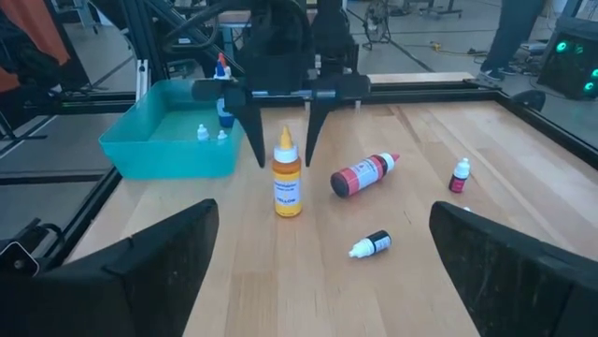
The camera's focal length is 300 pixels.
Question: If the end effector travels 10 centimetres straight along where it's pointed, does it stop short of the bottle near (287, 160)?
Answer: yes

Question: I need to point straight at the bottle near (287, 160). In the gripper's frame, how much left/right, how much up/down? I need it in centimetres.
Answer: 2.2 centimetres to the left / 5.6 centimetres down

